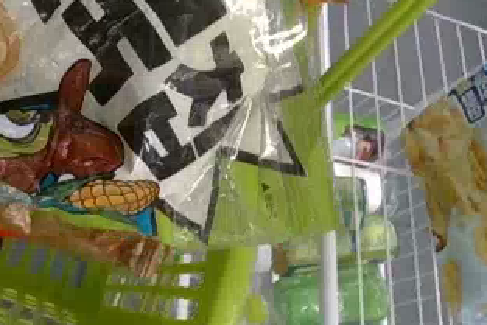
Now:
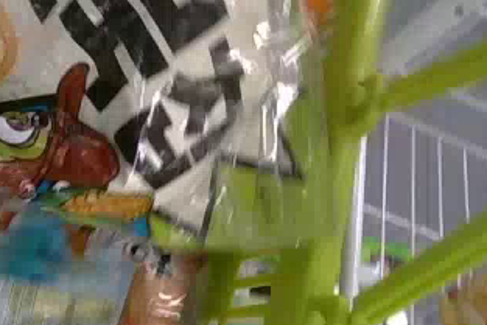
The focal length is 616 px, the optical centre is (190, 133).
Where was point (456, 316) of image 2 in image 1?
[416, 141]
